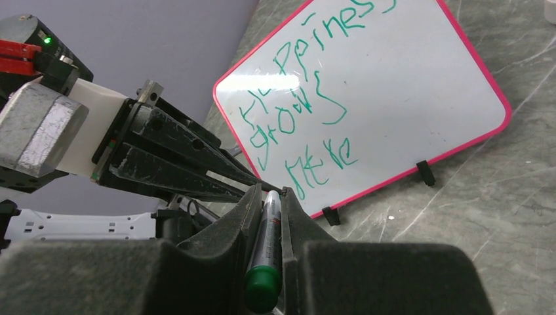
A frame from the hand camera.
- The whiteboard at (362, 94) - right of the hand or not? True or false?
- True
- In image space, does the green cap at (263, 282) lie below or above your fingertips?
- In the image, the green cap at (263, 282) is below the fingertips.
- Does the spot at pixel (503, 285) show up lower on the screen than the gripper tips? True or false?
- True.
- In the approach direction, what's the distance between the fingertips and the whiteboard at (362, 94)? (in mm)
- About 233 millimetres.
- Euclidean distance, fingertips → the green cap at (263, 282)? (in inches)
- Distance is 3.0 inches.
